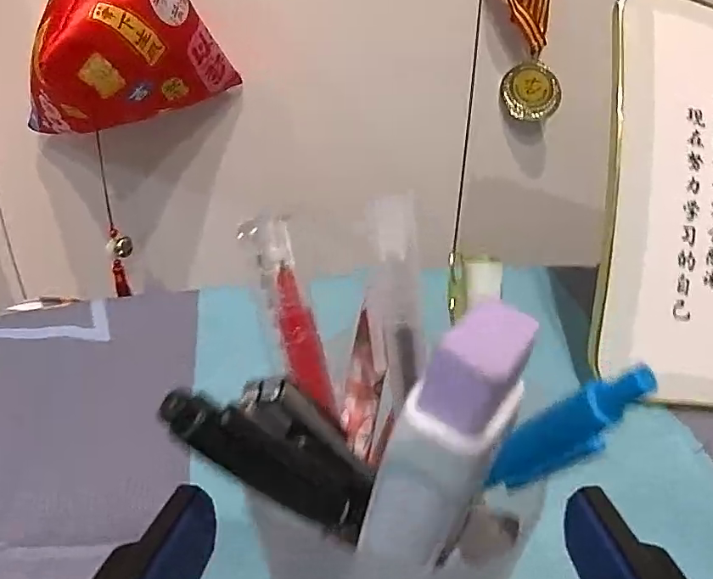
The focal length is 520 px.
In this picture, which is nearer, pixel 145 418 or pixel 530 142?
pixel 145 418

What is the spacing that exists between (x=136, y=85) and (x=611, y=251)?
35.5 centimetres

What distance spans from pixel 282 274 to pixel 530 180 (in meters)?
0.504

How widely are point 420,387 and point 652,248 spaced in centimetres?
22.5

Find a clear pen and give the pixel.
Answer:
(395,275)

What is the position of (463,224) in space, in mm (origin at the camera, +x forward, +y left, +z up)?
(584, -120, 75)

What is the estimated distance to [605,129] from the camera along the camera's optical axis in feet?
1.761

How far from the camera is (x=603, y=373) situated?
0.830 feet

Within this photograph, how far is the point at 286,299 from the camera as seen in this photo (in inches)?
4.86

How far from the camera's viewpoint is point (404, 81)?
19.39 inches

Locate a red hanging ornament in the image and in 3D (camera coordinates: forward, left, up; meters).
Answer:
(123, 37), at (0.320, 0.170, 0.186)

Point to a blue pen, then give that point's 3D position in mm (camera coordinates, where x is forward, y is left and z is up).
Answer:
(573, 430), at (88, -40, -25)

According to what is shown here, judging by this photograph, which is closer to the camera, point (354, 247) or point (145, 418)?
point (145, 418)

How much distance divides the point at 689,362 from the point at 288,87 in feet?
1.370

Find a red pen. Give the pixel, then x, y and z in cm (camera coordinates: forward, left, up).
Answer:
(299, 322), at (12.3, 1.4, -0.8)

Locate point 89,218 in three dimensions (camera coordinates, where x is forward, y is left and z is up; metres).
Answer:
(0.515, 0.292, 0.084)

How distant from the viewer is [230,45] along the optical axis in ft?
1.476

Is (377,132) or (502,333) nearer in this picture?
(502,333)

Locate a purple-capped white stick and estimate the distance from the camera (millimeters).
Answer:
(463,394), 72 millimeters

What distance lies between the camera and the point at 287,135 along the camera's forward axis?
506 mm

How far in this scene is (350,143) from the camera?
20.44 inches

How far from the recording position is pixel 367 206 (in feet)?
1.830

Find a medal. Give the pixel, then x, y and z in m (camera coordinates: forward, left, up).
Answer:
(530, 88), at (0.491, -0.175, 0.212)
